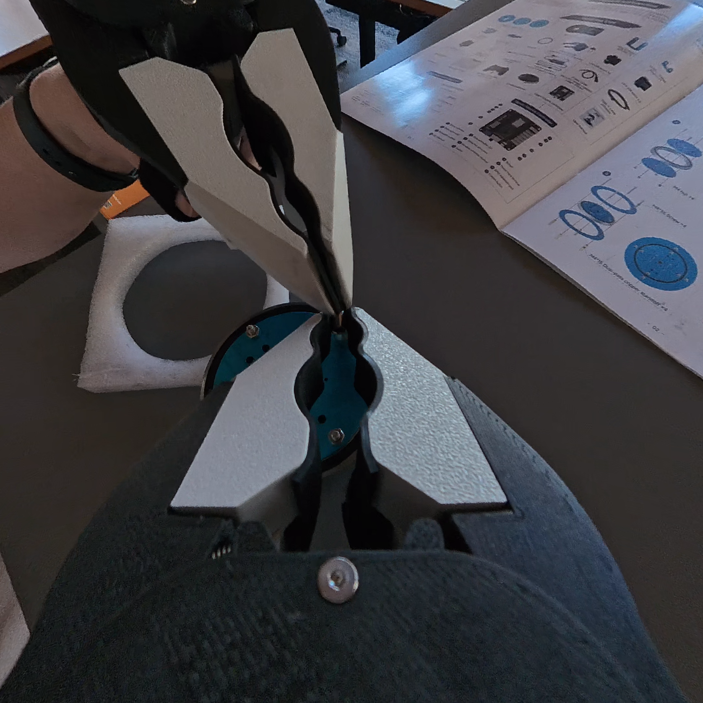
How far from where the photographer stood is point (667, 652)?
0.140 metres

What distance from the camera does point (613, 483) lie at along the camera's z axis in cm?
16.5

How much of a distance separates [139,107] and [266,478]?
4.73 inches

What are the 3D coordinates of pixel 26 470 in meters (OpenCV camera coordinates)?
(-0.181, 0.066, 0.185)

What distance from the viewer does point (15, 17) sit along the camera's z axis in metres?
1.405

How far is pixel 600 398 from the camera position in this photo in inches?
7.15

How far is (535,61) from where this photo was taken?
284mm

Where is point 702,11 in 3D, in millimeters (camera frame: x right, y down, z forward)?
(297, -288, 288)

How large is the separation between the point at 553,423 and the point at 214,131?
19.8 cm

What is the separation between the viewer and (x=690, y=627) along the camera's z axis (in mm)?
142

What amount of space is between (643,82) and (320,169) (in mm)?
315

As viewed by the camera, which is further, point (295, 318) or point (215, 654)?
point (295, 318)

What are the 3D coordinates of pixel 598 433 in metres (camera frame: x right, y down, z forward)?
(0.124, 0.041, 0.175)

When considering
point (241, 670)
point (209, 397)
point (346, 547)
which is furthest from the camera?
point (346, 547)

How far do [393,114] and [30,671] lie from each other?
345 millimetres

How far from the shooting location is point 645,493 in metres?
0.163

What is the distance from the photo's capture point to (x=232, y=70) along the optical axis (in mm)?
125

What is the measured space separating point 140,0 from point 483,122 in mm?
234

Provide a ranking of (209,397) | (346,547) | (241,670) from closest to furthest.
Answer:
(241,670) → (209,397) → (346,547)

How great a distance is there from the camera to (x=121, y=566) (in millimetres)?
55

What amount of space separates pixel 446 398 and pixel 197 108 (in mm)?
121

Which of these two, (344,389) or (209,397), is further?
(344,389)
